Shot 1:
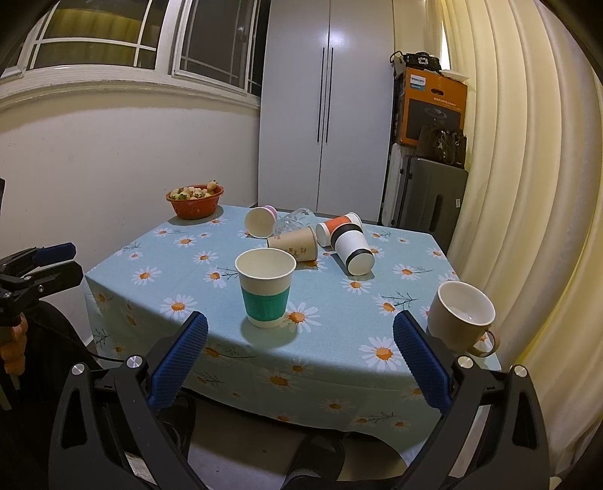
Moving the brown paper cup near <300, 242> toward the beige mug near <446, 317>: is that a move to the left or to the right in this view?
right

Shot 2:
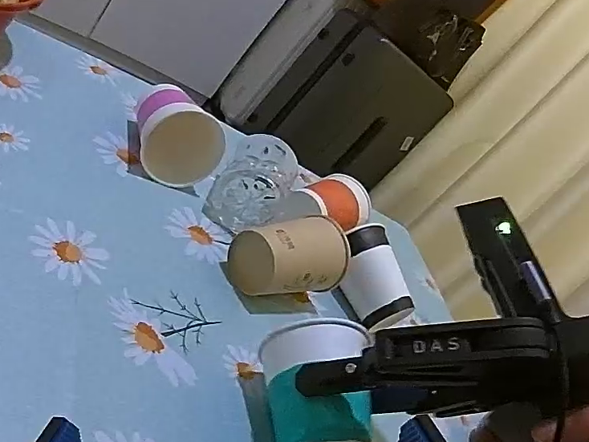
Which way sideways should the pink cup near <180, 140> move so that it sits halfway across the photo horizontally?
right

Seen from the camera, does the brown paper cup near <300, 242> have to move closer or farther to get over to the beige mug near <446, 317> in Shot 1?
closer

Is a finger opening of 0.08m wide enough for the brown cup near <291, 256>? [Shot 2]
yes

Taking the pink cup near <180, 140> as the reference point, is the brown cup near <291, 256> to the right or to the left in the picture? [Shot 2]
right

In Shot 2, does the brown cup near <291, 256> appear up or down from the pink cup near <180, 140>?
down

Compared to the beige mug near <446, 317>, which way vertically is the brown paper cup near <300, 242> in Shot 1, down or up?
up

